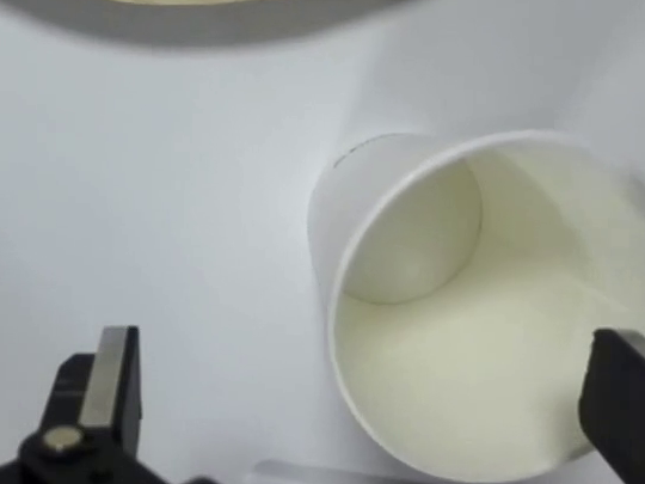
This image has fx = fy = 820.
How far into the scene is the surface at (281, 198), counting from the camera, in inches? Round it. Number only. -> 10
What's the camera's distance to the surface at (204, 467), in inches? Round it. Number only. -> 11
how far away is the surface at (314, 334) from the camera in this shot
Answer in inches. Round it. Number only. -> 11
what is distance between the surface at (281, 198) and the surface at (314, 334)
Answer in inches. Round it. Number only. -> 2
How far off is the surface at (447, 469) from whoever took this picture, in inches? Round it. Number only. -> 8
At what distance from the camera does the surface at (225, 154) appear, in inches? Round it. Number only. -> 10
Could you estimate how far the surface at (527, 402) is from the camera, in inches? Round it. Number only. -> 9
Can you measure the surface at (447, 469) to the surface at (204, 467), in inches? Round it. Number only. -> 4
